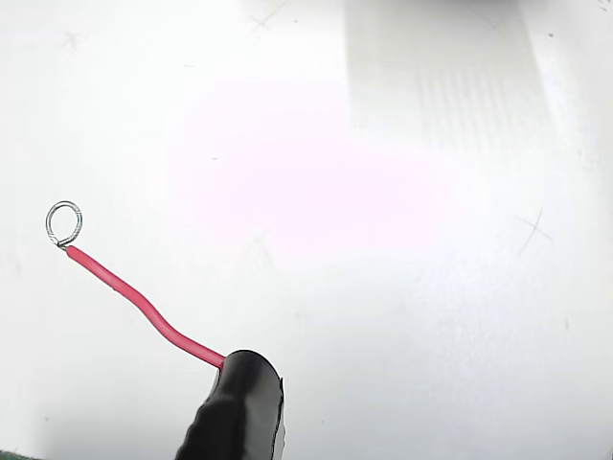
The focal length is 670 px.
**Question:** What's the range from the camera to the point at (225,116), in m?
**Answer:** Around 0.281m.

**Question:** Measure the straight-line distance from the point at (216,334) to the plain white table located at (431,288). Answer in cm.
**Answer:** I'd say 8.2cm.

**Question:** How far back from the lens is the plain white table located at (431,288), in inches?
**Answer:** Looks like 9.7in.

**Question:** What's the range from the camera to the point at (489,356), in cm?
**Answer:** Looks like 23.4cm.

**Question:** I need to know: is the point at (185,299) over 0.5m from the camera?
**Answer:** No

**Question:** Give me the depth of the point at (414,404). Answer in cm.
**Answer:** About 22.9cm.

